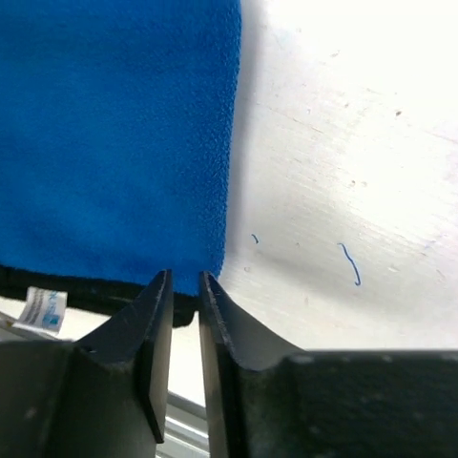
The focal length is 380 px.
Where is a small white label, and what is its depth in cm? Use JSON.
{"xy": [43, 312], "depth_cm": 18.7}
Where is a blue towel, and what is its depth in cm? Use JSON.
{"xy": [90, 169], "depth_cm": 16.7}
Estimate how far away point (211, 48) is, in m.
0.136
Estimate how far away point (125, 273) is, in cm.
18.7
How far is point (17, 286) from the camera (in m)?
0.193
